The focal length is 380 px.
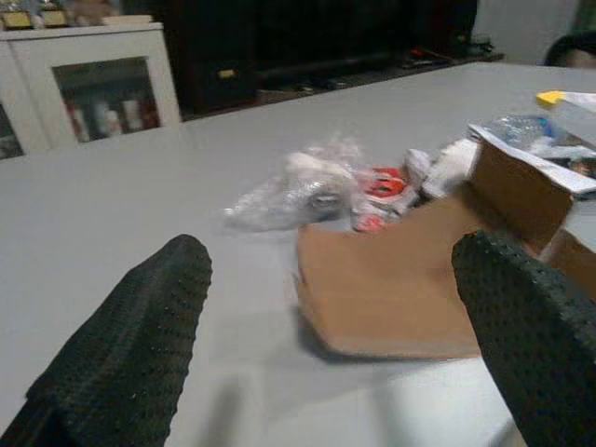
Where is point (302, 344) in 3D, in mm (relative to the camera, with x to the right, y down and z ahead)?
(1, 74, 232)

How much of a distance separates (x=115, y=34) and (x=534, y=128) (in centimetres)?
99.5

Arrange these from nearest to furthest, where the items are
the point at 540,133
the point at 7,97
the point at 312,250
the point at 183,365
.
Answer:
the point at 183,365 → the point at 312,250 → the point at 540,133 → the point at 7,97

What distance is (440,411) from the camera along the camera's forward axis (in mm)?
190

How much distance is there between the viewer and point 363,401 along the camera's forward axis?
197mm

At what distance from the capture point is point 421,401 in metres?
0.195

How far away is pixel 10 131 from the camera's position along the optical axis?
3.126 feet

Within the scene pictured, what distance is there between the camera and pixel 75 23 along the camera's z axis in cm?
112.0

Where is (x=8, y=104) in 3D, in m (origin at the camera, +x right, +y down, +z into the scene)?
(-0.708, -0.289, 0.910)

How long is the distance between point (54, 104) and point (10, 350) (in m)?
0.924

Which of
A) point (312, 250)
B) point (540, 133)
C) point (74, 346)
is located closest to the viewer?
point (74, 346)

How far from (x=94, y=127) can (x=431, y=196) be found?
3.391 feet

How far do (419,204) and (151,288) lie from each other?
0.327m

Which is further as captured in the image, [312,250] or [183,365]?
[312,250]

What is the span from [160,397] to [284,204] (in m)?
0.289

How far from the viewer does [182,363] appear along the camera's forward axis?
0.080 metres

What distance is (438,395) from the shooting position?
7.79 inches

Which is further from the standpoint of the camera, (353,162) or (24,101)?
(24,101)

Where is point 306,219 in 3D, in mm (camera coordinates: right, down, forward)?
(6, -4, 360)

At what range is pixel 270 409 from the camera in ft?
0.642

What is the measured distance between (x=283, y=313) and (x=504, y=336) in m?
0.189

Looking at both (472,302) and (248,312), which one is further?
(248,312)

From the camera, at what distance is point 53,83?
939 millimetres
